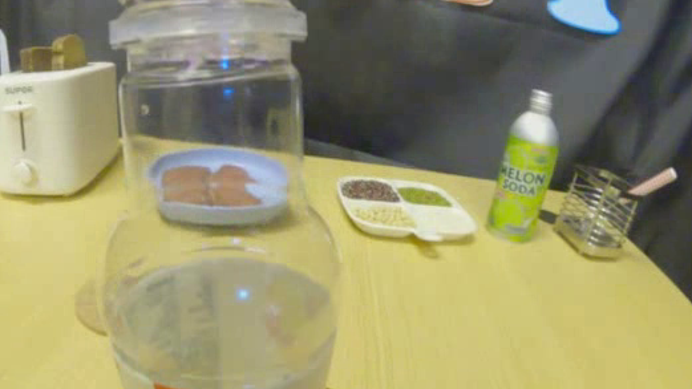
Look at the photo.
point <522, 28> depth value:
28.4 inches
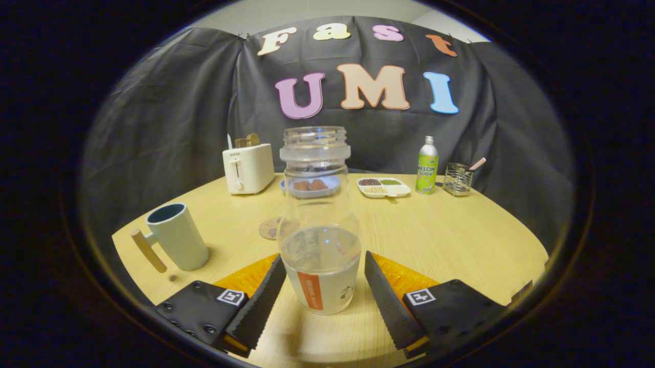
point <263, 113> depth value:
33.6 inches
